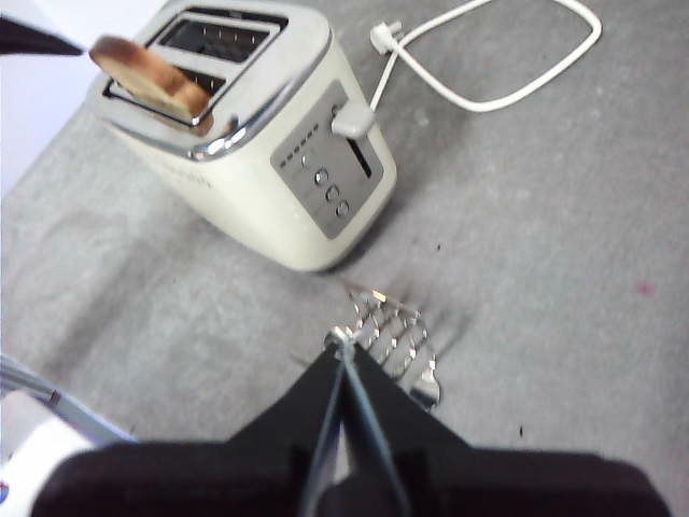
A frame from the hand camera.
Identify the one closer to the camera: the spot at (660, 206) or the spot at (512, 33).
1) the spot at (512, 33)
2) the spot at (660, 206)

2

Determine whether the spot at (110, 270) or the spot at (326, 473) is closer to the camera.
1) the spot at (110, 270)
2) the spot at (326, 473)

2

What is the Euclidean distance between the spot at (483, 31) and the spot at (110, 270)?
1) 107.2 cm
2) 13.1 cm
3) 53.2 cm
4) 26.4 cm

3

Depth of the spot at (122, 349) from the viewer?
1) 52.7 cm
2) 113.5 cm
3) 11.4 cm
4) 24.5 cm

1

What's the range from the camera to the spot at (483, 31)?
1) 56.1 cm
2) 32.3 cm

1

